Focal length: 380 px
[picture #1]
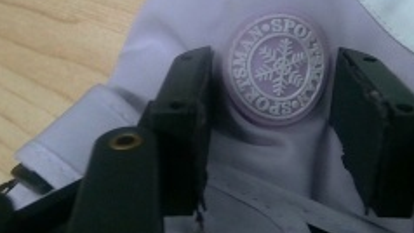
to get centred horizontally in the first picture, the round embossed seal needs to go left.
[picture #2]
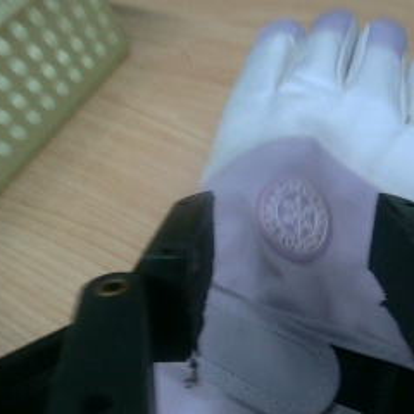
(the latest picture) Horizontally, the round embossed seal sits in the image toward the right.
